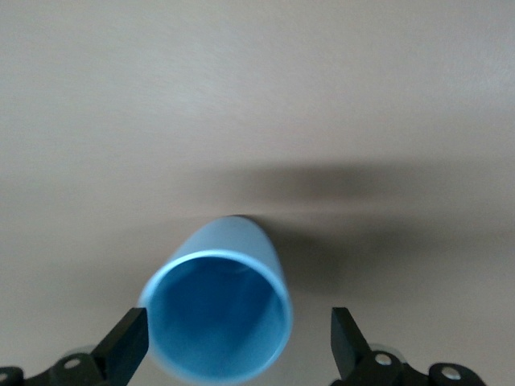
1. How far left or right should I steer the arm to line up with the blue cup?
A: right: 2.0 centimetres
B: left: 2.0 centimetres
B
2. Would a 10 centimetres advance of the TCP along its approach vector fall short of the blue cup?
A: No
B: Yes
A
